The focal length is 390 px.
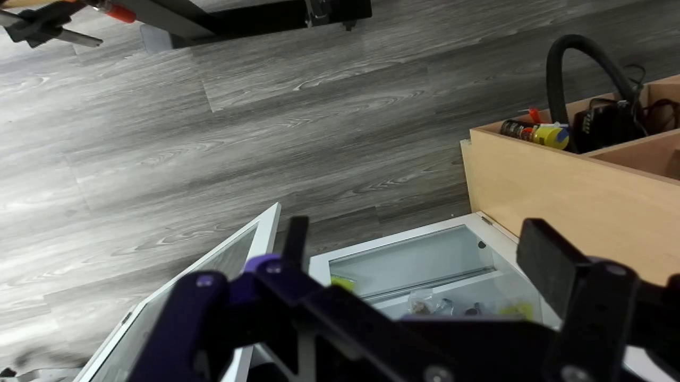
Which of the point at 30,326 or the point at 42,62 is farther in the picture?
the point at 30,326

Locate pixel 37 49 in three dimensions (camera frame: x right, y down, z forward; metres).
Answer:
(-0.928, -0.435, 1.192)

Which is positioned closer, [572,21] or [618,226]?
[618,226]

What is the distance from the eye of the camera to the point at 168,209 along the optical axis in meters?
1.374

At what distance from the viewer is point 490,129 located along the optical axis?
4.173 ft

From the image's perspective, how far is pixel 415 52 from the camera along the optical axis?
1312 millimetres

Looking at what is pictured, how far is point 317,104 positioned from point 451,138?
0.498 meters

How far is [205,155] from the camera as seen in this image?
1336 mm

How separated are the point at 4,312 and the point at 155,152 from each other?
0.836 meters

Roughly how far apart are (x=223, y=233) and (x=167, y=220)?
0.197 m

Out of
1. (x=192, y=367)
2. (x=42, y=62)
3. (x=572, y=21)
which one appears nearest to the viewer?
(x=192, y=367)

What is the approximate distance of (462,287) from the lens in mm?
1039

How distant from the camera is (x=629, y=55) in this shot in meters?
1.400

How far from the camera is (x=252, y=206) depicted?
4.609ft

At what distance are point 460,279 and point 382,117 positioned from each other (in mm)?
603

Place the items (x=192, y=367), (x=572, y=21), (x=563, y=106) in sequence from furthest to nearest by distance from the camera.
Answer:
(x=572, y=21), (x=563, y=106), (x=192, y=367)

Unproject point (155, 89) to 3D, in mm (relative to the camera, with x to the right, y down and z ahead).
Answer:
(-600, -331, 1259)

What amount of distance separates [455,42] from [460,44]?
0.020 metres

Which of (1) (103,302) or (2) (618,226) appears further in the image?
(1) (103,302)

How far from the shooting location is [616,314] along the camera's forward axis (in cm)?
9.0

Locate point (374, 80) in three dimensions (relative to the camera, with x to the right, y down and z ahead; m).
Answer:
(0.112, -0.380, 1.324)

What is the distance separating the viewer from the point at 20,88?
1216 mm

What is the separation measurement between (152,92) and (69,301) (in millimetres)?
841
